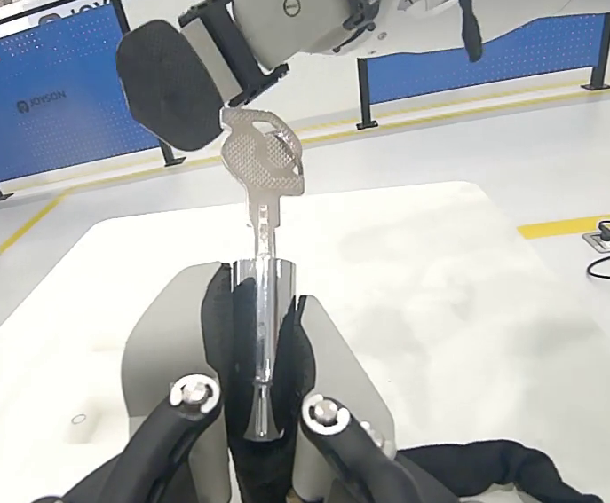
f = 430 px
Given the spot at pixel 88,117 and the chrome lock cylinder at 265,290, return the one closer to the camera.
The chrome lock cylinder at 265,290

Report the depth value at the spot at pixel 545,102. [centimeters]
279.7 cm

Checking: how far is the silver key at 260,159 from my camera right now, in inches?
5.2 in

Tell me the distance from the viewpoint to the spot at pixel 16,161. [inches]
124.3 in

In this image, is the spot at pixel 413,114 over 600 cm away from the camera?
No

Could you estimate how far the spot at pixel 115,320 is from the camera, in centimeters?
37.5 cm

